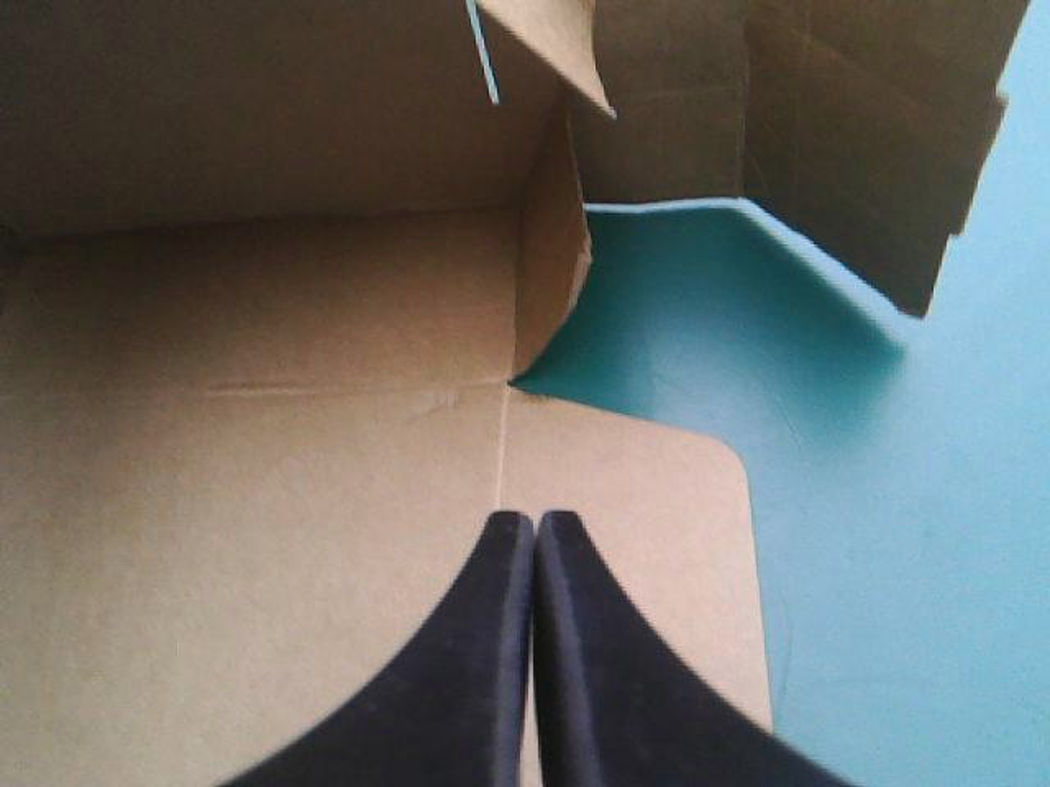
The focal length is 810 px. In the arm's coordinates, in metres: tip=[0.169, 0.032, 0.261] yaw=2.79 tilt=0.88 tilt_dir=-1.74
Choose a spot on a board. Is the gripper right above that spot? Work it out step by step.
Board: pixel (248, 412)
Where the gripper would land: (633, 698)
Error right in the picture ≈ -0.162 m
Error up in the picture ≈ 0.116 m
Picture right, in the arm's axes = (cos(yaw), sin(yaw)) = (cos(2.79), sin(2.79)) = (-0.939, 0.344)
Picture up, in the arm's axes = (-sin(yaw), cos(yaw)) = (-0.344, -0.939)
Move = error right * picture right + error up * picture up = -0.162 * (-0.939, 0.344) + 0.116 * (-0.344, -0.939) = (0.112, -0.165) m
Target = tip + move = (0.169, 0.032) + (0.112, -0.165) = (0.281, -0.133) m
Distance to move = sqrt(0.112^2 + (-0.165)^2) = 0.199 m
Lined up (within 0.02 m)? 0.199 >= 0.02, so no
